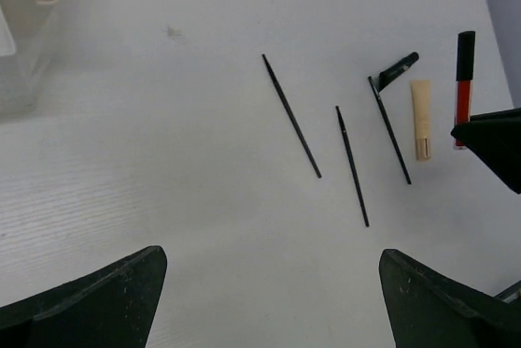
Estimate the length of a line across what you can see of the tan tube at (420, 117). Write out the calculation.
Real size ≈ 12.6 cm
Endpoints: (420, 80), (421, 160)
Size in the image = √((421 − 420)² + (160 − 80)²) = 80 px
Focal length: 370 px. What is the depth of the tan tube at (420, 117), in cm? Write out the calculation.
Distance from the camera = focal length × real size / size in the image = 370 × 12.6 / 80 = 58.3 cm
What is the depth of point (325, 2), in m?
0.486
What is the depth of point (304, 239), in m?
0.429
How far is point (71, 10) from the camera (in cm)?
33.5
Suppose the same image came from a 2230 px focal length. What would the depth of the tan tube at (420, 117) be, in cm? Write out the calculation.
Distance from the camera = focal length × real size / size in the image = 2230 × 12.6 / 80 = 351.2 cm
